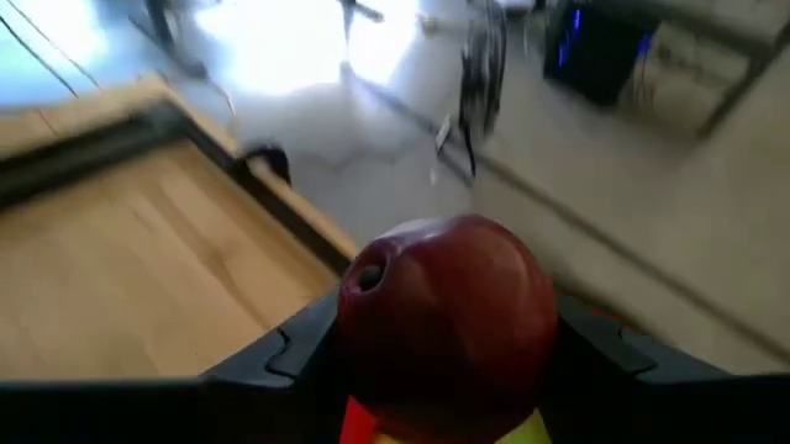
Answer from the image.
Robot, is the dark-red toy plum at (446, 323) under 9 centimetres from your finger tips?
yes

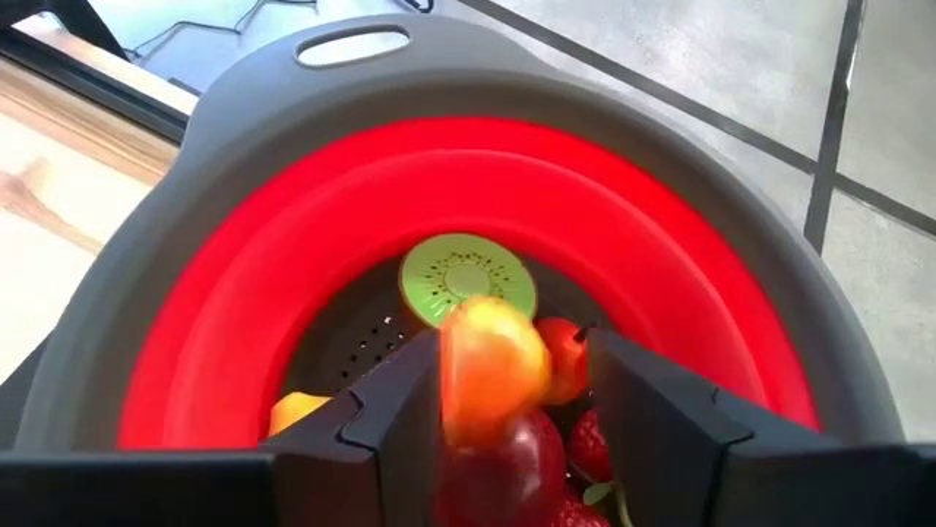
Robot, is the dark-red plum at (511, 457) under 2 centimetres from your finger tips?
no

